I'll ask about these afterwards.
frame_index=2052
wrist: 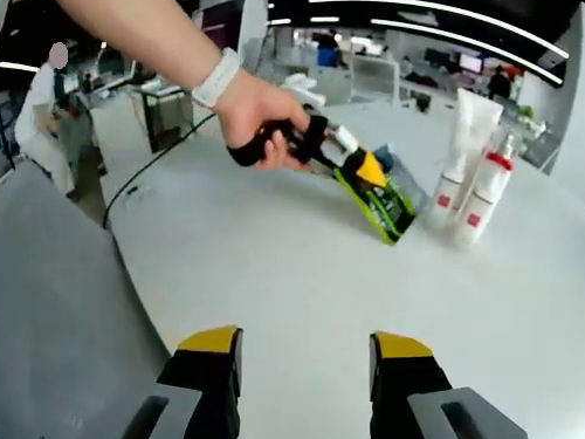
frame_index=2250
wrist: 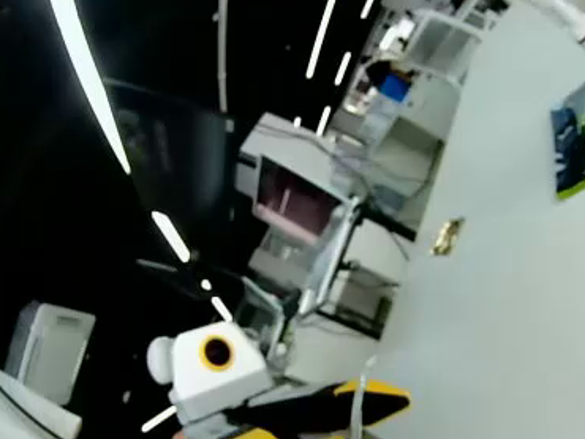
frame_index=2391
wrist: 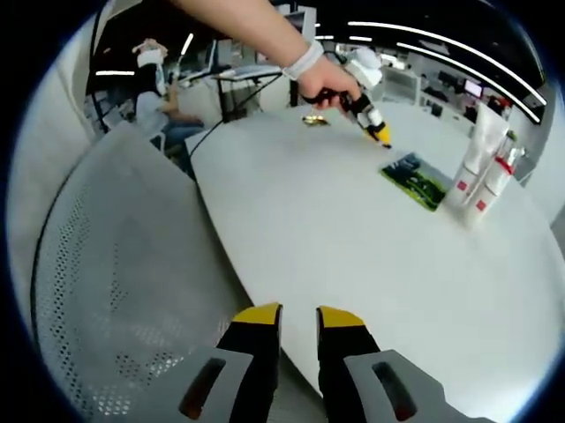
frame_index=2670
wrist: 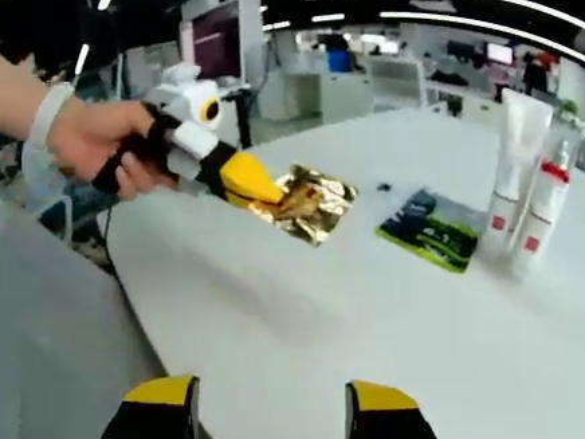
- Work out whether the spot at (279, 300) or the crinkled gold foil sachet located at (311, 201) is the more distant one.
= spot at (279, 300)
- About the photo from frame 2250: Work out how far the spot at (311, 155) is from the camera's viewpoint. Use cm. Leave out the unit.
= 453.3
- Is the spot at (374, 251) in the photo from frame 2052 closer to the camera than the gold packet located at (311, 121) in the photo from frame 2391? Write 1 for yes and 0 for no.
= 1
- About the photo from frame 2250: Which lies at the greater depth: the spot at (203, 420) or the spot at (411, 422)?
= spot at (411, 422)
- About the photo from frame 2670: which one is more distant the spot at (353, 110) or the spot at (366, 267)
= spot at (353, 110)
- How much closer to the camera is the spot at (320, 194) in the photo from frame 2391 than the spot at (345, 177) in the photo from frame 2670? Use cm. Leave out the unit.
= 20.8
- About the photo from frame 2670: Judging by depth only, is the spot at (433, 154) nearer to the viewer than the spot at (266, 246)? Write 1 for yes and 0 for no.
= 0
